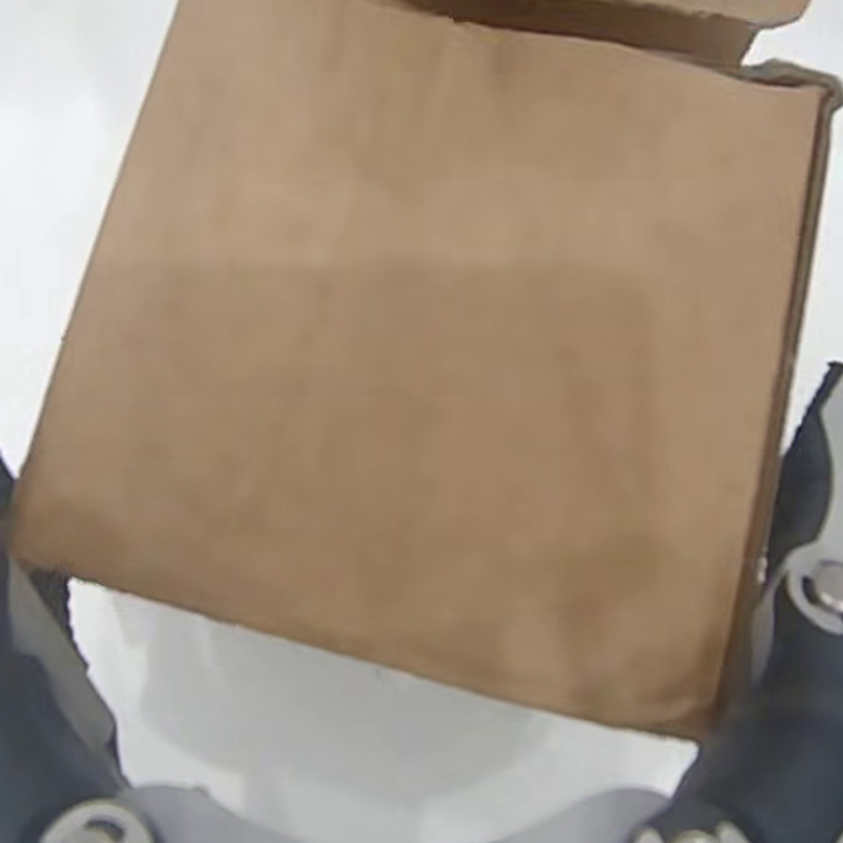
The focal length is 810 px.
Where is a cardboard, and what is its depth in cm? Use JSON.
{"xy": [424, 369], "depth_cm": 8.8}
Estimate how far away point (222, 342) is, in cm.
9.0
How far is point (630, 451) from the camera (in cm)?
8.8
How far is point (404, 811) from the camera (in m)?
0.15
